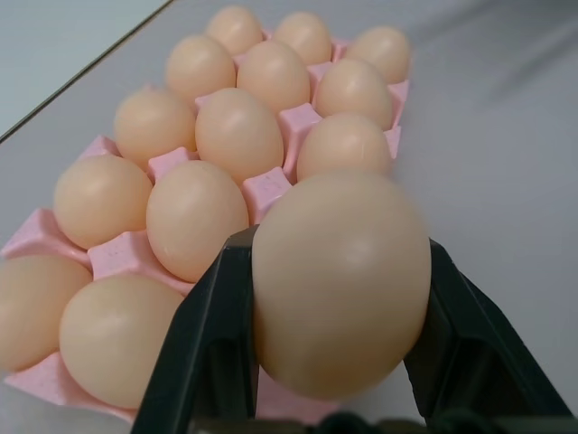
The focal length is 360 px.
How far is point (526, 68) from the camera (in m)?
0.237
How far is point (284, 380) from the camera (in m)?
0.069
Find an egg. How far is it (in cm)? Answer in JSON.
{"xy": [341, 259], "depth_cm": 6.2}
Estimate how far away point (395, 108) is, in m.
0.179
